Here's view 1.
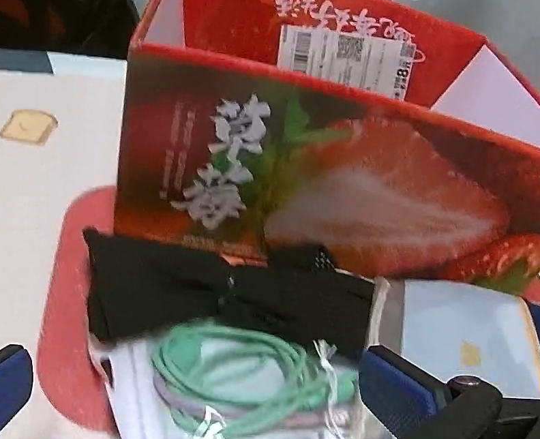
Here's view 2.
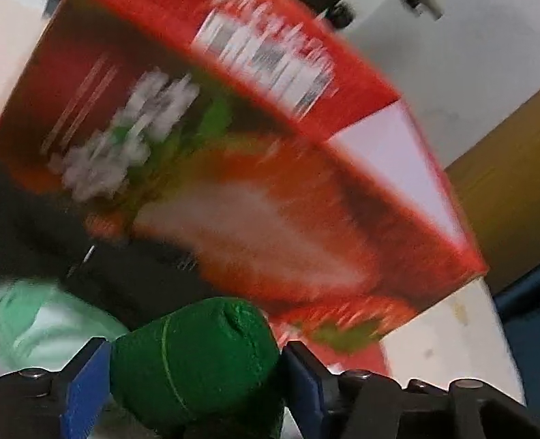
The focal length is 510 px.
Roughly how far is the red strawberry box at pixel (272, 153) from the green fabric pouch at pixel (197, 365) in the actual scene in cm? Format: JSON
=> {"answer_cm": 13.5}
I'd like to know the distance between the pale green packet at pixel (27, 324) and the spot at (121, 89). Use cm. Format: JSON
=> {"answer_cm": 11.2}
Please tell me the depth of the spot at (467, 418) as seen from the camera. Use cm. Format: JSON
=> {"answer_cm": 8.4}
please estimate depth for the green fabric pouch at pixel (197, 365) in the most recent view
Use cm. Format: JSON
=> {"answer_cm": 14.1}
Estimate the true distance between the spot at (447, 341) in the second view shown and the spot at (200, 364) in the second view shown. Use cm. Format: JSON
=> {"answer_cm": 47.5}
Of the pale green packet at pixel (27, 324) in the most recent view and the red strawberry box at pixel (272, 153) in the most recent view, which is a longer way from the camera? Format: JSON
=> {"answer": "red strawberry box"}
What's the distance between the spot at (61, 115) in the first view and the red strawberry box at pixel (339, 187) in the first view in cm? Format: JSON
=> {"answer_cm": 24.2}
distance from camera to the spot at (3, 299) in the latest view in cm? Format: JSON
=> {"answer_cm": 19.1}
